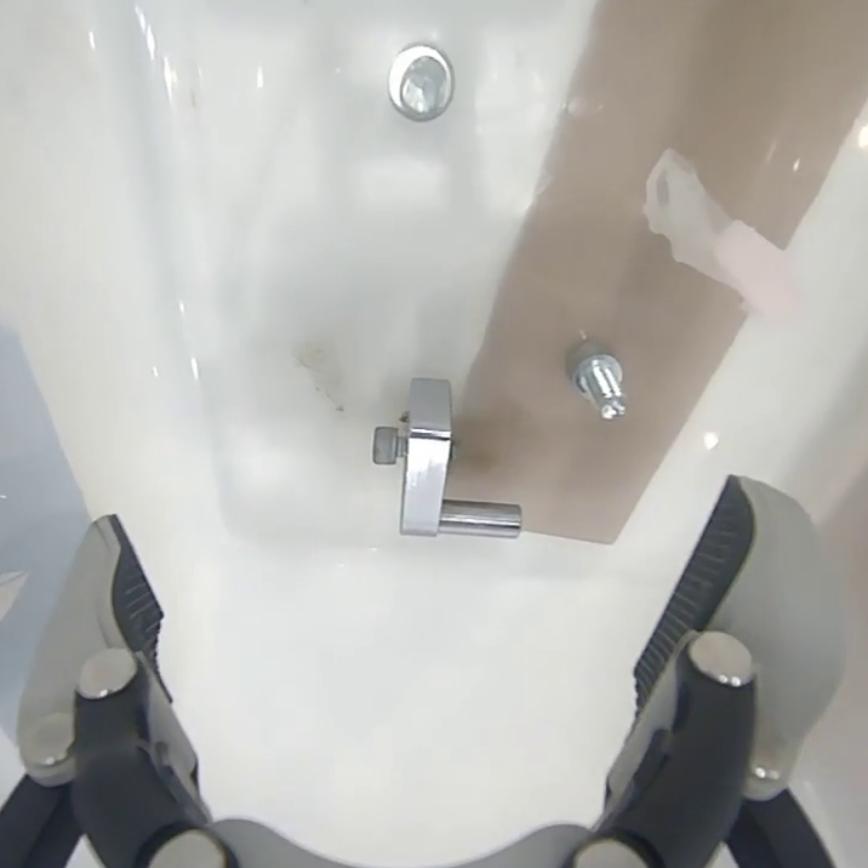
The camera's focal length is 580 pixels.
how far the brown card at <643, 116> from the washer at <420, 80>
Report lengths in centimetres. 4.6
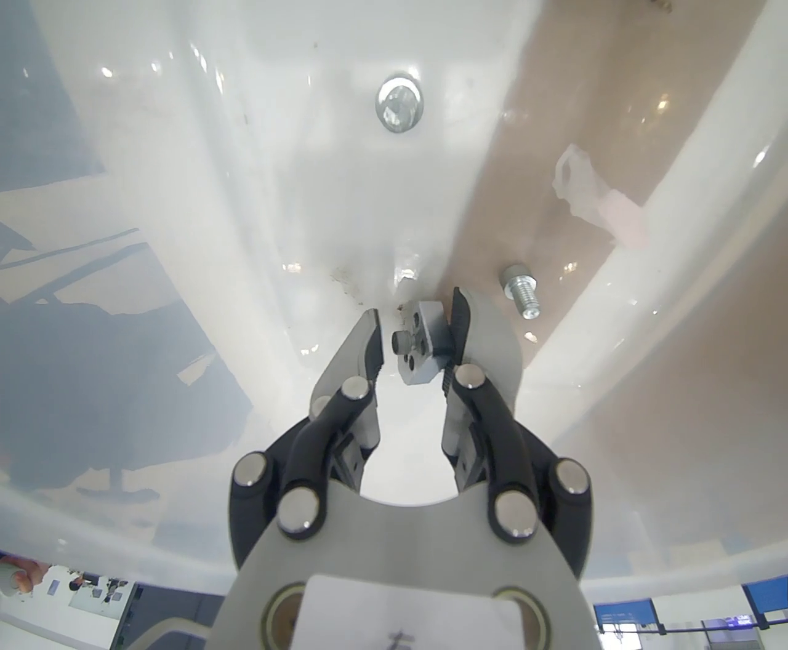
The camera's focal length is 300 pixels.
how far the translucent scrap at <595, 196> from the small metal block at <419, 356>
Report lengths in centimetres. 8.4
